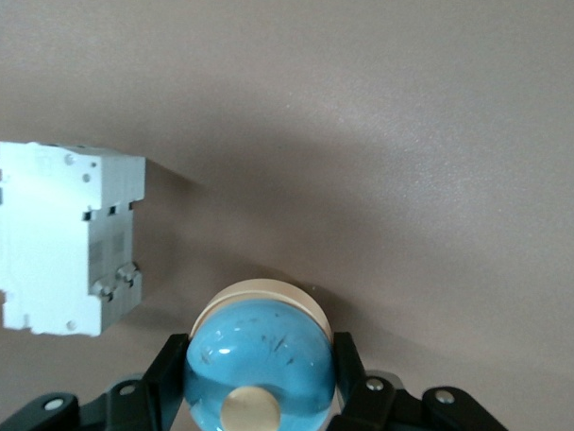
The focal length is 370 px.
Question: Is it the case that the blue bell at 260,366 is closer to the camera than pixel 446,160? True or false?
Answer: True

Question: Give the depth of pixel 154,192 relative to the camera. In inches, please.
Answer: 6.7 in

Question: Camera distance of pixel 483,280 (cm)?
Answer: 16.1 cm

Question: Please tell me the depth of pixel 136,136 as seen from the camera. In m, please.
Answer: 0.166 m

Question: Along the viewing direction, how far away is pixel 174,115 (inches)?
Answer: 6.4 in

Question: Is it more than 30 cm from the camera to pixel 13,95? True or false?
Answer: False

